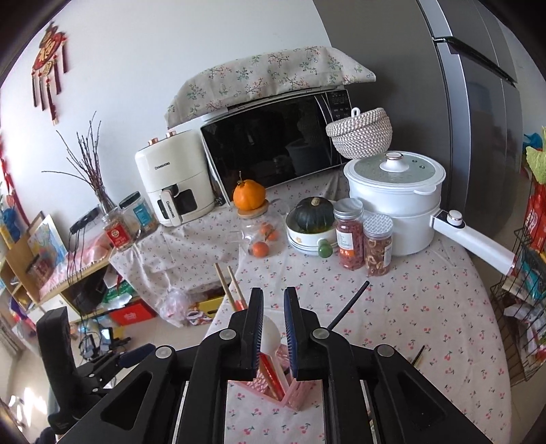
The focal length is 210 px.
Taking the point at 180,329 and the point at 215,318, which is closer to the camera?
the point at 215,318

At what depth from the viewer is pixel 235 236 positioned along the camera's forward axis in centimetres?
70.9

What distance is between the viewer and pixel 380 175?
1.230ft

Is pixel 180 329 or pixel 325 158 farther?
pixel 180 329

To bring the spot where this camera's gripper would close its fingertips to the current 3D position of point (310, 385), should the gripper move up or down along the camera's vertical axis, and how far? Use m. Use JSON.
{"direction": "down", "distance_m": 0.185}

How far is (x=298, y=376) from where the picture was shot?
0.215 ft

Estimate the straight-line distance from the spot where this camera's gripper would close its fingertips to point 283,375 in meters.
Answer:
0.18

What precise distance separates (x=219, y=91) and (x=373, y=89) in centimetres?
55.0

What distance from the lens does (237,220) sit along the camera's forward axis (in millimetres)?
683

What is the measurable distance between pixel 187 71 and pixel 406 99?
0.81 m

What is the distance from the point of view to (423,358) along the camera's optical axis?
233 millimetres

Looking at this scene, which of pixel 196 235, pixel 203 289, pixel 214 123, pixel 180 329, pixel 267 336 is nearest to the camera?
pixel 267 336

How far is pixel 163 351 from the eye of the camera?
6.2 cm

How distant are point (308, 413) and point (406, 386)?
0.28 m

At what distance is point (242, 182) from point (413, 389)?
0.49 meters

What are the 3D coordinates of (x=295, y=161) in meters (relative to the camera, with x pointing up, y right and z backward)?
(0.234, 0.060, -0.595)

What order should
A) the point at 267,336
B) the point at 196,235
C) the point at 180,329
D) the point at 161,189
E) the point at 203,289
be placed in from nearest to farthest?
1. the point at 267,336
2. the point at 161,189
3. the point at 196,235
4. the point at 203,289
5. the point at 180,329

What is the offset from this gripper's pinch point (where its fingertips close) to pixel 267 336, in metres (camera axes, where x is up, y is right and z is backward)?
(-0.081, -0.011, -0.109)

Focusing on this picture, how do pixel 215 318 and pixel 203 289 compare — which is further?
pixel 203 289

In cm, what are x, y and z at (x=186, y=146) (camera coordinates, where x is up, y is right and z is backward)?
(29.1, -27.4, -56.3)

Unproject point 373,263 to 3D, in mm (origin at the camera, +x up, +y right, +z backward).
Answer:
(-46, 198, -389)

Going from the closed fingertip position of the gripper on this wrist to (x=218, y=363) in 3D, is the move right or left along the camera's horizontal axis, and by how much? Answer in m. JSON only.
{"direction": "left", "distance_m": 0.020}

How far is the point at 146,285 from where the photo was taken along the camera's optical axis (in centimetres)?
71.2

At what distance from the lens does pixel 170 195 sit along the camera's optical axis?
0.55 m

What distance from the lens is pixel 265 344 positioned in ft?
0.77

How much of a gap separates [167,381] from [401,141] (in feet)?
2.64

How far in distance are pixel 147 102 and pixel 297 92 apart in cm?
61.6
